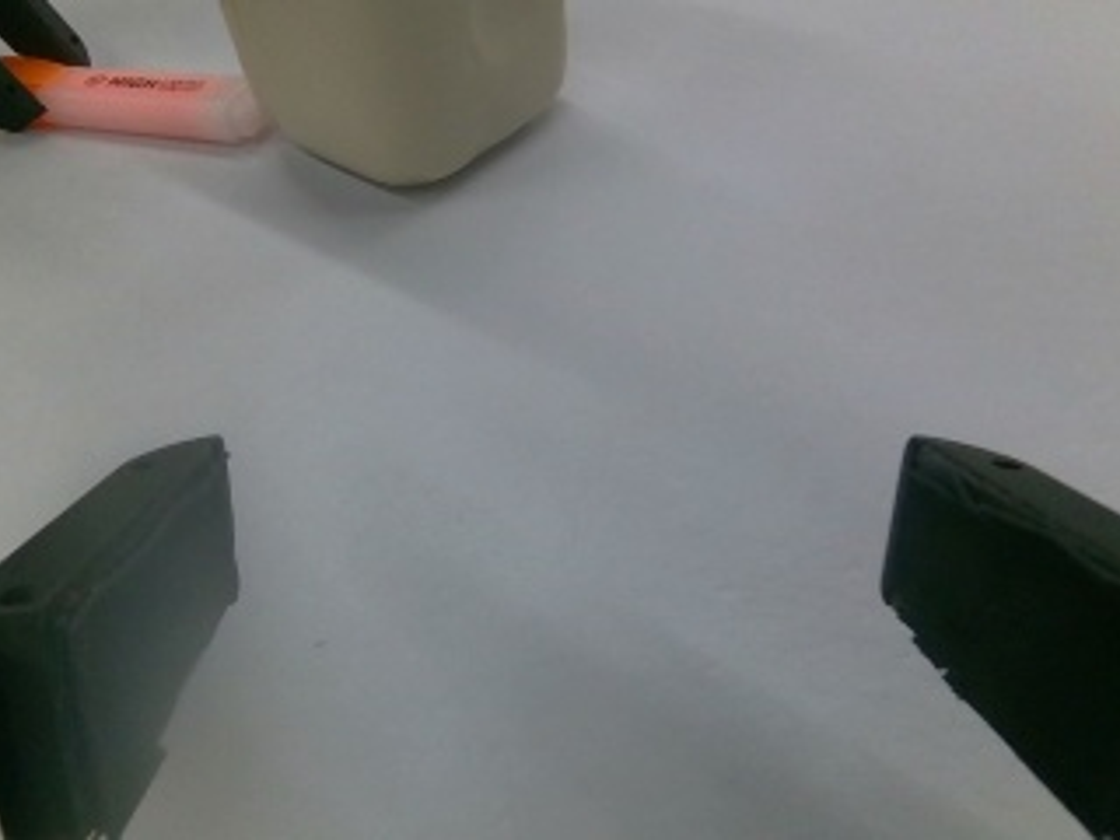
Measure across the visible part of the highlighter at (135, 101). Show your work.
True span ≈ 2.0 cm
Opposite edges: (133, 131), (138, 72)
Apparent span = √((138 - 133)² + (131 - 72)²) = 59 px
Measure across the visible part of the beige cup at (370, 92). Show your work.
True span ≈ 8.9 cm
Opposite edges: (257, 92), (554, 92)
Apparent span = 554 - 257 = 297 px
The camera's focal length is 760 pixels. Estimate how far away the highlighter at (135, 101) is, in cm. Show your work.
Distance from the camera = focal length × true span / apparent span = 760 × 2.0 / 59 = 25.8 cm
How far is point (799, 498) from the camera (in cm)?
15.2
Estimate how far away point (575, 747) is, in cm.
12.6
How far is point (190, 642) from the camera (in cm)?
8.0
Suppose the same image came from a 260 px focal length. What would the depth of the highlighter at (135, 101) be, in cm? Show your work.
Distance from the camera = focal length × true span / apparent span = 260 × 2.0 / 59 = 8.8 cm
